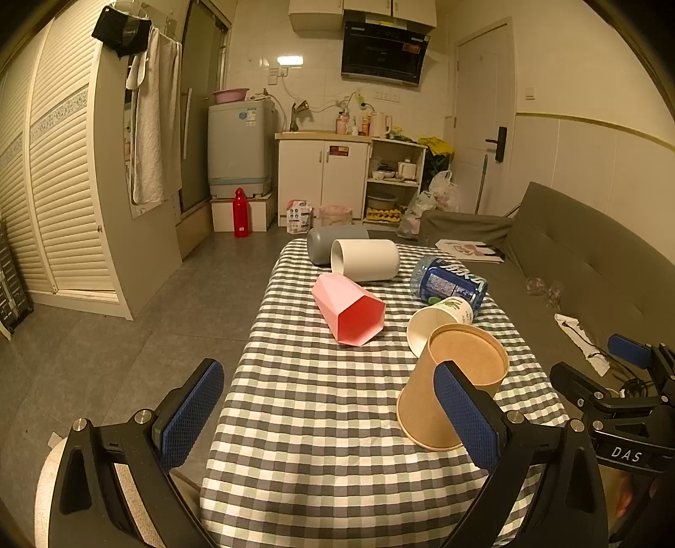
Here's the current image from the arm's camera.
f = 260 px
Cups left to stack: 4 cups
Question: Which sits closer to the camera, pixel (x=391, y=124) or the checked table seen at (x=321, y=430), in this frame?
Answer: It looks like the checked table seen at (x=321, y=430) is nearer.

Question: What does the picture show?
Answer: It shows a gripper in front of a table with cups and other containers on it, in a room with a small kitchen area and a sofa.

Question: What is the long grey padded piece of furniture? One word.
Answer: Sofa

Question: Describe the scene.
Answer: A table with a checked cloth stands in a small room, holding several containers lying on their sides and a brown paper cup placed upside down. Black gripper jaws with blue pads reach in from the bottom of the view. Behind the table are a kitchen counter, a washing machine and a door, with a grey sofa on the right.

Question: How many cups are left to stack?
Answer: There are 4 cups left to stack.

